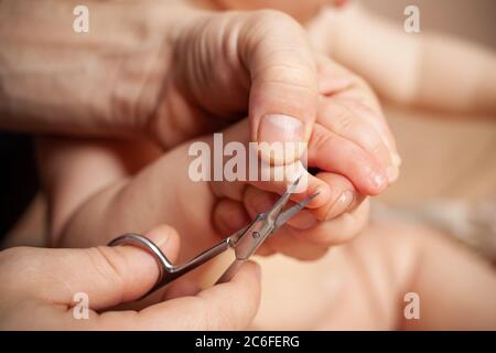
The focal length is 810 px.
Which is at less depth: the spot at (364, 290) or the metal scissors at (235, 242)?
The metal scissors at (235, 242) is closer.

So how far away from us is the scissor blade at (292, 211) in this picture (mm)?
Around 307 mm.

Depth reading at the spot at (18, 302) (mm)?
Its depth is about 287 mm.

Depth check: which is nearer the camera, the scissor handle ring at (148, 248) or the spot at (58, 180)?
Closer: the scissor handle ring at (148, 248)

